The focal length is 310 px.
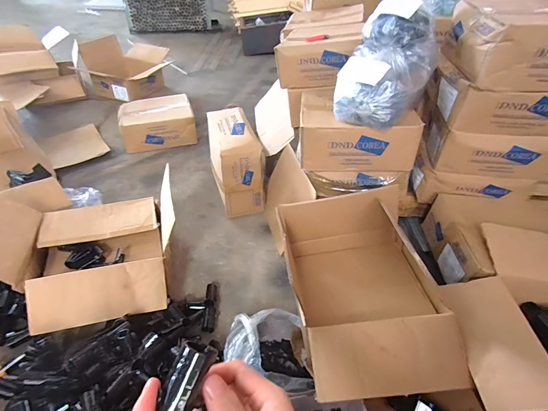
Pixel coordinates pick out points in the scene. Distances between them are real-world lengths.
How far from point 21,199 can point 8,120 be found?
39.3cm

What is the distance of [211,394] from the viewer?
9.43 inches

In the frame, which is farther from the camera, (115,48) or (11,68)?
(115,48)

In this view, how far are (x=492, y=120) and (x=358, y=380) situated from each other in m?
0.685

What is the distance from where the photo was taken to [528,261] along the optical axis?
2.695 feet

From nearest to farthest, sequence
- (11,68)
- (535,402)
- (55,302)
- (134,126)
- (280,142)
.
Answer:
(535,402), (55,302), (280,142), (134,126), (11,68)

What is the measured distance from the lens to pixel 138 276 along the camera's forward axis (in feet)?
2.647

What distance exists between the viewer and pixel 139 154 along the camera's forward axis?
4.694 ft

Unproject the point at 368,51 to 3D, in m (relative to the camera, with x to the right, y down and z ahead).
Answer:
(0.259, -0.423, 0.863)

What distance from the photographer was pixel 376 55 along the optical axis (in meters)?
0.834

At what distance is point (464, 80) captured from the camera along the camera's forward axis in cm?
76.5

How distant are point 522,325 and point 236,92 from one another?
1.837 m

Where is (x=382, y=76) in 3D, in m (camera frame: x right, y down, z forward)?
(0.264, -0.314, 0.763)

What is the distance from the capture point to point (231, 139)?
103.1cm

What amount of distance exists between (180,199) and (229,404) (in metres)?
1.045

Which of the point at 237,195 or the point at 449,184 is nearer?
the point at 449,184

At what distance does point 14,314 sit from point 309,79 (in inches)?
42.17

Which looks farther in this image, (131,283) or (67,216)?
(67,216)

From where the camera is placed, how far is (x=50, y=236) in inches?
34.12

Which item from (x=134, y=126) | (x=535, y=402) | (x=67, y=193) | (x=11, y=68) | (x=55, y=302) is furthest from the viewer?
(x=11, y=68)

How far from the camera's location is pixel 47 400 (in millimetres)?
615

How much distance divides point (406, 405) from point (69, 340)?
806mm

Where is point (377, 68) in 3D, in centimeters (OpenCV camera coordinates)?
(25.8, -34.1, 78.0)
